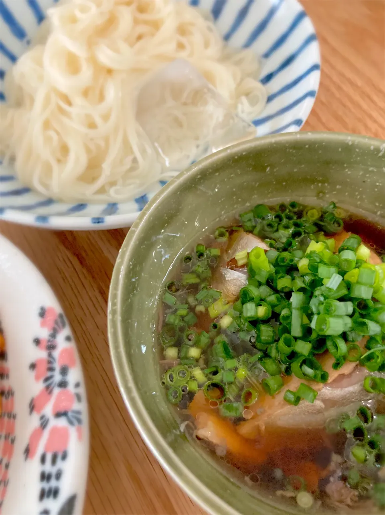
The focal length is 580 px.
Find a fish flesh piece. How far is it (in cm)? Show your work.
Location: (304, 411)
Opposite edges: (238, 431), (366, 371)
Apparent span = sqrt((366 - 238)^2 + (431 - 371)^2) = 141 px
Real span ≈ 4.7 cm
Distance from the camera = focal length * real span / apparent span = 580 * 4.7 / 141 = 19.3 cm
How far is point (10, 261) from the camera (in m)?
0.210
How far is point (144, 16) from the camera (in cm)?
28.3
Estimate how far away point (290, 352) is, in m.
0.185
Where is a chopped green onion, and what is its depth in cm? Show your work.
Location: (337, 307)
Opposite edges: (319, 307), (353, 308)
Apparent span = sqrt((353 - 319)^2 + (308 - 307)^2) = 34 px
Real span ≈ 1.0 cm
Distance from the camera = focal length * real span / apparent span = 580 * 1.0 / 34 = 17.1 cm
